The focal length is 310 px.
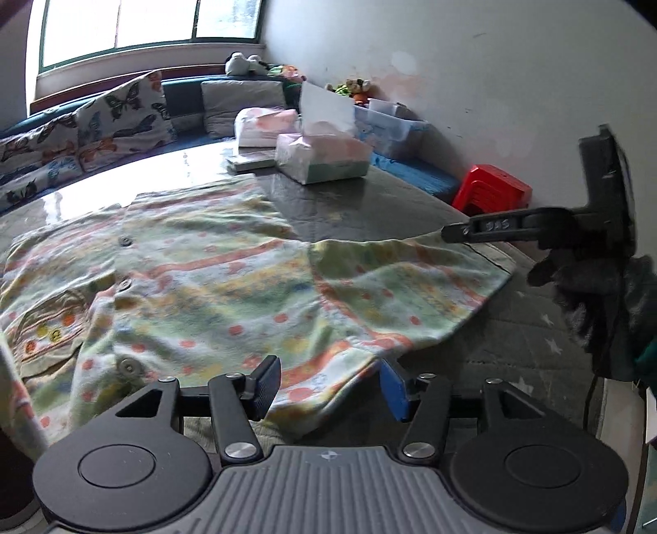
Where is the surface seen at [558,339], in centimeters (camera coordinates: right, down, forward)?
(23.9, 5.3, 25.5)

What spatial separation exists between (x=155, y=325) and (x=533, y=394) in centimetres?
29.2

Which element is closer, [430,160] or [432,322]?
[432,322]

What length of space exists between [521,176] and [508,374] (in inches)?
59.32

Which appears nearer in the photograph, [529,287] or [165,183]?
[529,287]

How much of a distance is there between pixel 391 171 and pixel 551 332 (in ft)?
4.255

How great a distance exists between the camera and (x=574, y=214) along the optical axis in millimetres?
161

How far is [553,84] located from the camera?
0.937 m

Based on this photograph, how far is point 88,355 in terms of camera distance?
0.143m

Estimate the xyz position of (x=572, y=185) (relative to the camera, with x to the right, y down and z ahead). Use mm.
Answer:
(1184, -511, 1096)

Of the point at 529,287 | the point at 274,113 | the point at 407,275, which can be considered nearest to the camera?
the point at 407,275

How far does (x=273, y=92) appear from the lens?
1730 mm

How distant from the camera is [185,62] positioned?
177.8cm

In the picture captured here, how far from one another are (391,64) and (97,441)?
6.849ft

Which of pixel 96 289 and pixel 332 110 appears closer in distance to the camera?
pixel 96 289

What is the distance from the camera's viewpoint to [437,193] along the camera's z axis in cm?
132.5

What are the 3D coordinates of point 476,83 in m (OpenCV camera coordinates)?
(0.771, -1.095, 1.223)

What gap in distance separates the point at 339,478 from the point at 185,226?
29.2 cm

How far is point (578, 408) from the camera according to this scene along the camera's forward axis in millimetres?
191

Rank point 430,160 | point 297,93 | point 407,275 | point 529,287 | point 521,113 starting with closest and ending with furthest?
point 407,275, point 529,287, point 521,113, point 430,160, point 297,93

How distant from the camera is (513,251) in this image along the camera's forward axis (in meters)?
0.380

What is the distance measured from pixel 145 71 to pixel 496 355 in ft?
8.440

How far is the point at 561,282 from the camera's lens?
18.2 centimetres
